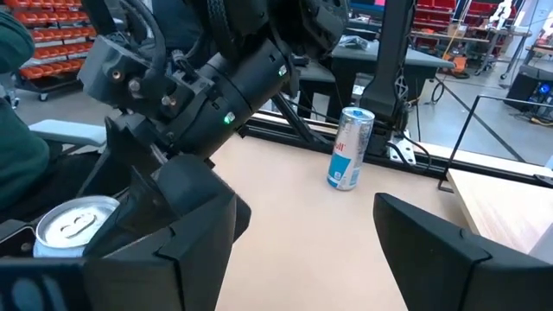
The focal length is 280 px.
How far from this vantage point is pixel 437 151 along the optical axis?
25.28 inches

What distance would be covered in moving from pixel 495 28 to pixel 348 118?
208.64 inches

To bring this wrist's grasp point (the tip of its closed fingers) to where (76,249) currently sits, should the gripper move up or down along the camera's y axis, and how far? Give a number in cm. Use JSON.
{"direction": "down", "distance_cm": 4.7}

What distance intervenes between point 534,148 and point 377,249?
3.764 metres

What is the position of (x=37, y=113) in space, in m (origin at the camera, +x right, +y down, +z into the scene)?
(-2.134, -0.382, 2.431)

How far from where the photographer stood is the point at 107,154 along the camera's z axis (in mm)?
215

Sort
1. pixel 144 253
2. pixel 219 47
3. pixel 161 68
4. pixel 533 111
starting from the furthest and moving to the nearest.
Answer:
pixel 533 111, pixel 219 47, pixel 161 68, pixel 144 253

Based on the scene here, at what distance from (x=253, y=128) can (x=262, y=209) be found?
0.275 m

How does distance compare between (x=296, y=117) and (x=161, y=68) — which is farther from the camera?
(x=296, y=117)

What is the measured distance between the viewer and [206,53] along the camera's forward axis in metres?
0.193

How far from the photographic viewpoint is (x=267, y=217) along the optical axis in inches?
17.02

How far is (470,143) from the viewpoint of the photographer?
303.8 cm

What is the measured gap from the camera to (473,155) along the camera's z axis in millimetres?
651

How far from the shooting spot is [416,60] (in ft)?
3.365

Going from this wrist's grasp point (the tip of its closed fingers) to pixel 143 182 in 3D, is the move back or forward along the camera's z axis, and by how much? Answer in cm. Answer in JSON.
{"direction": "forward", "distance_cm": 5.7}

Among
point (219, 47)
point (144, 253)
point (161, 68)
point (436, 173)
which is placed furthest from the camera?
point (436, 173)

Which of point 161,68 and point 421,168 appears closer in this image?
point 161,68

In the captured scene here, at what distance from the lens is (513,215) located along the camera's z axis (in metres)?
0.413

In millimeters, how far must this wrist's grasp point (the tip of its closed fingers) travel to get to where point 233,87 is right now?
116

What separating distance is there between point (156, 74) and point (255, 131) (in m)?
0.507

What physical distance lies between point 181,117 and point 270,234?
0.263 metres

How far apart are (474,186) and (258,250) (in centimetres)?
38.4

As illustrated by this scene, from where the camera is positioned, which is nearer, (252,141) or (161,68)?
(161,68)

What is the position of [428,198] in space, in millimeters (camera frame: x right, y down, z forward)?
(274, 76, 517)

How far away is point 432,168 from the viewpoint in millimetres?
573

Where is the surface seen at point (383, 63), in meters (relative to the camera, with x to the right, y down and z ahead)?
(0.176, -0.161, 0.478)

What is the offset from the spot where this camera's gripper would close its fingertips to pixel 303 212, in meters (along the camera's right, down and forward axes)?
(0.027, 0.070, 0.341)
